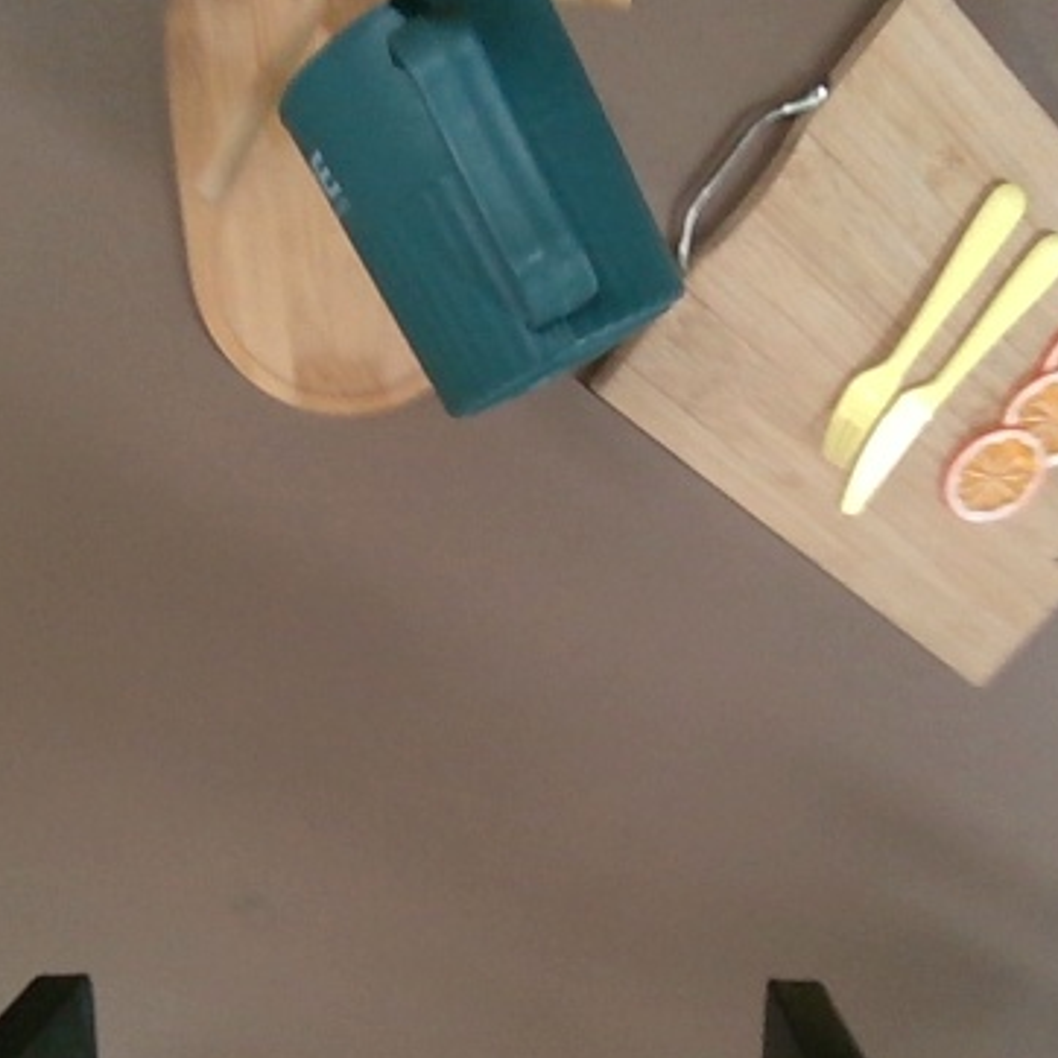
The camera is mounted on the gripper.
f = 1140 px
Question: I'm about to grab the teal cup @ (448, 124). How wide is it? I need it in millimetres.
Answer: Around 72mm across.

